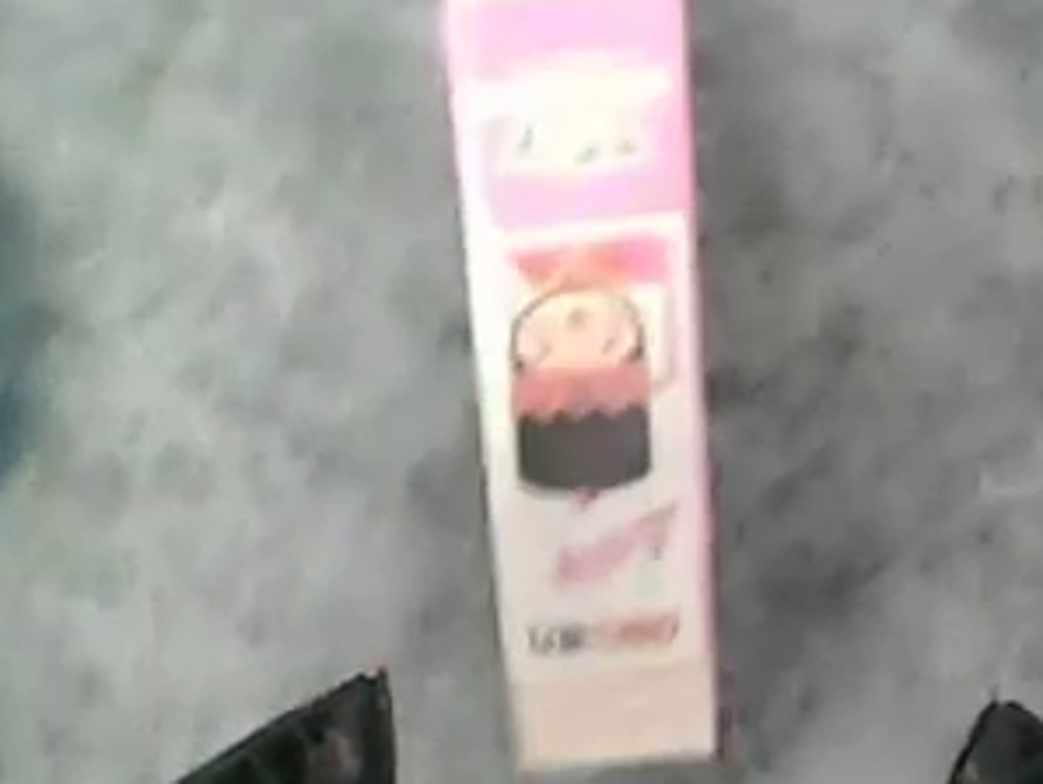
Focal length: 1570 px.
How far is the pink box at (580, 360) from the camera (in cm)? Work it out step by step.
Actual size ≈ 1.6 cm
Endpoints: (477, 366), (701, 354)
Apparent size = √((701 - 477)² + (366 - 354)²) = 224 px
Distance = focal length × actual size / apparent size = 1570 × 1.6 / 224 = 11.2 cm
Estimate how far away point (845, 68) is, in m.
0.126
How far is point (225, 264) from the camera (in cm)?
12.9
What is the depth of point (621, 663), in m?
0.125
